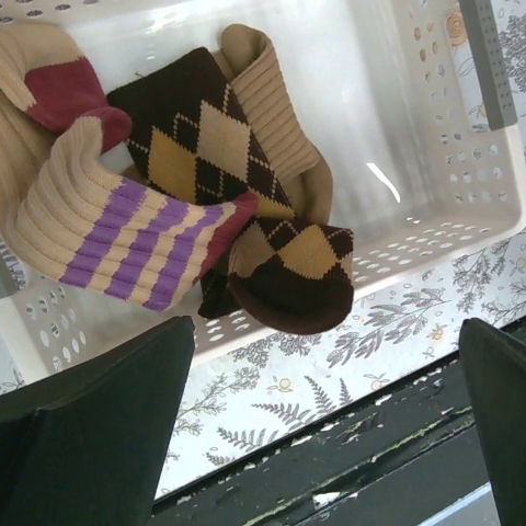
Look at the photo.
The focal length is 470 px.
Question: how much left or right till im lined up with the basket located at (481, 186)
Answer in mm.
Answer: Approximately 101 mm to the right.

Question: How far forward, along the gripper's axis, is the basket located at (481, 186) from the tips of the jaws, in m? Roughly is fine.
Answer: Roughly 0.16 m.

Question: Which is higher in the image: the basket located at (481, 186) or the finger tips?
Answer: The basket located at (481, 186) is higher in the image.

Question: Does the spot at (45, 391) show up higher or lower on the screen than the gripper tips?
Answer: In the 2D image, the spot at (45, 391) appears lower than the gripper tips.

